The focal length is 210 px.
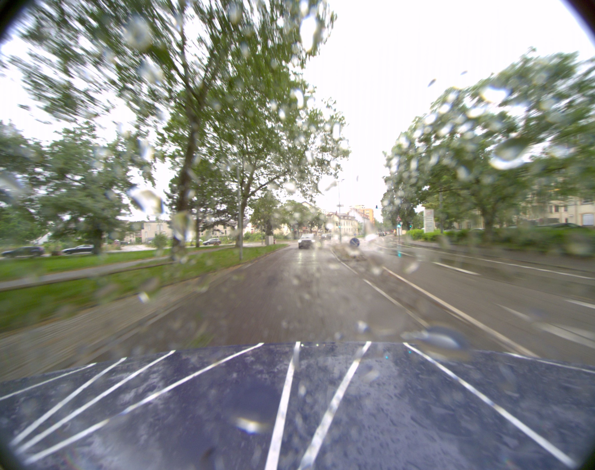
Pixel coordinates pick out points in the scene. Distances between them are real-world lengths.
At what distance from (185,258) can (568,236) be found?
20.3m

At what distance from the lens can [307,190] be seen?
70.1ft

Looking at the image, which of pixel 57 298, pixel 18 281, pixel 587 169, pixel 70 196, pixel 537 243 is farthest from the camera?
pixel 70 196

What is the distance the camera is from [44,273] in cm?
903

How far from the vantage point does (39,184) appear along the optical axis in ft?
72.0

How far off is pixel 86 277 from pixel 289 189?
19502mm

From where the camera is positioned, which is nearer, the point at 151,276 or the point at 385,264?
the point at 151,276

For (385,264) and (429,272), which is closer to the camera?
(429,272)

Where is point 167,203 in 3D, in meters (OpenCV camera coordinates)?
(-15.29, -3.98, 24.42)

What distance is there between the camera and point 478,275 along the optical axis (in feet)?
26.7

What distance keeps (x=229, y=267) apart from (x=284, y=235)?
68.3 meters

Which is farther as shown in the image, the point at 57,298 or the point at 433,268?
the point at 433,268

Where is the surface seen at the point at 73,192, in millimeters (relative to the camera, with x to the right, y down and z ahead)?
(-22061, -4374, 20488)

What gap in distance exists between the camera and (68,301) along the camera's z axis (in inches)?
202

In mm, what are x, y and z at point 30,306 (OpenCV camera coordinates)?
(-5611, 1455, 4368)

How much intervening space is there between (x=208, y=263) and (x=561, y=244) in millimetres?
19038

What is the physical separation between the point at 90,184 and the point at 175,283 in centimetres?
2639

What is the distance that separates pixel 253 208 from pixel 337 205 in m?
11.1

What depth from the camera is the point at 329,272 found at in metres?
9.00

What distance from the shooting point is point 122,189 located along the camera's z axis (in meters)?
27.3

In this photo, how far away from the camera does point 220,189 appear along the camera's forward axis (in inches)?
840

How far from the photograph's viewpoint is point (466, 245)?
18.2 metres

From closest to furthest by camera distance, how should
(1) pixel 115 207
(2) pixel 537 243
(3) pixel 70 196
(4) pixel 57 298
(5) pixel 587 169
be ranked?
(4) pixel 57 298 → (5) pixel 587 169 → (2) pixel 537 243 → (3) pixel 70 196 → (1) pixel 115 207
